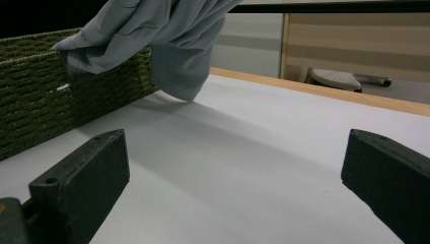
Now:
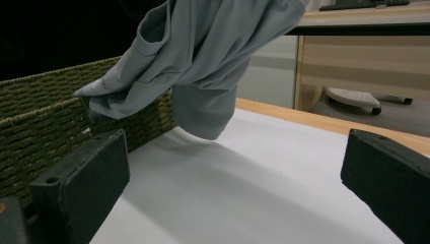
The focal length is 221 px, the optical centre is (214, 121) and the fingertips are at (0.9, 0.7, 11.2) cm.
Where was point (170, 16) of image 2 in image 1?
out of view
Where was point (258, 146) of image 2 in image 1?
[232, 104]
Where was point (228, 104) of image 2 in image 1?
[204, 64]
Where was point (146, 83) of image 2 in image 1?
[126, 35]
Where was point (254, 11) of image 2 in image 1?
out of view
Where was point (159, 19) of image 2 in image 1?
out of view
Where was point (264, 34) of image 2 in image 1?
out of view
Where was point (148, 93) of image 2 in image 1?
[128, 46]
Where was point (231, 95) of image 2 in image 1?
[206, 55]
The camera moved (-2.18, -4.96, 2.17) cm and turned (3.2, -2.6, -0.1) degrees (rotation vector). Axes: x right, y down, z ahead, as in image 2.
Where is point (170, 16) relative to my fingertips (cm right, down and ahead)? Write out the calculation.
Same point in image 1: out of view, so can't triangulate
Estimated depth ≈ 19.0 cm
Right of the camera = (x - centre x) · depth / focal length = (170 - 214) · 19.0 / 221 = -3.8 cm
Down from the camera = (y - centre y) · depth / focal length = (16 - 121) · 19.0 / 221 = -9.0 cm
Offset = (right, down, depth) - fingertips = (-3.8, -9.0, 19.0) - (0.9, 0.7, 11.2) = (-4.7, -9.7, 7.8) cm
Between the fingers? no
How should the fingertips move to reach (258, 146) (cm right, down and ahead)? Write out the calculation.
Same point in image 1: (232, 104)
Lens distortion: small
Corrected for the turn = (232, 104) rotated by (-3.2, 2.6, 0.1) degrees = (242, 116)
Parallax in y = 116 - 146 = -30 px
Pixels from centre = 116 - 121 = -5 px
Depth = (focal length · move down - pixels from centre · move ahead) / parallax = (221 · (-4.96) - (-5) · 2.17) / (-30) = (-1096.16 - (-10.85)) / (-30) = -1085.31 / (-30) = 36.2 cm
Right of the camera = (x - centre x) · depth / focal length = (258 - 214) · 36.2 / 221 = 7.2 cm
Down from the camera = (y - centre y) · depth / focal length = (146 - 121) · 36.2 / 221 = 4.1 cm
Offset = (right, down, depth) - fingertips = (7.2, 4.1, 36.2) - (0.9, 0.7, 11.2) = (6.3, 3.4, 25.0) cm
Between the fingers? no
